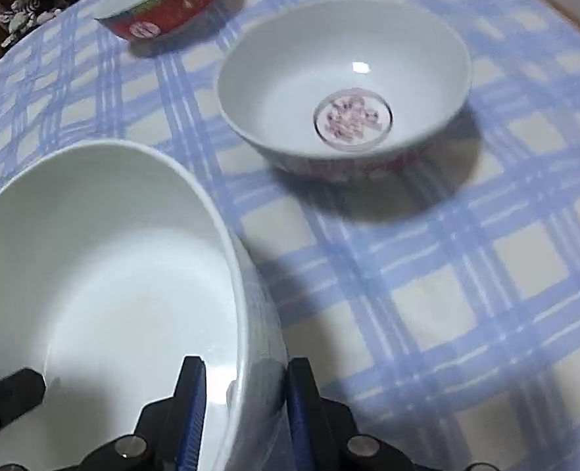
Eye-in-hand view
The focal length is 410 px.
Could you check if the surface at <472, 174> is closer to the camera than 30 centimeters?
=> yep
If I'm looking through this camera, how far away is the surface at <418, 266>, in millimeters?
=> 161 millimeters
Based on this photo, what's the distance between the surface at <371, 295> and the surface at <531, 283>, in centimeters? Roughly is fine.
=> 7 centimeters
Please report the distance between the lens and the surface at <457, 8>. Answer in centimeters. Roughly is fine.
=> 26 centimeters
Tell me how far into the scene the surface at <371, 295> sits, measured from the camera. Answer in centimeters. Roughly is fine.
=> 16 centimeters
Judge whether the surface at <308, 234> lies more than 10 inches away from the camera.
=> nope
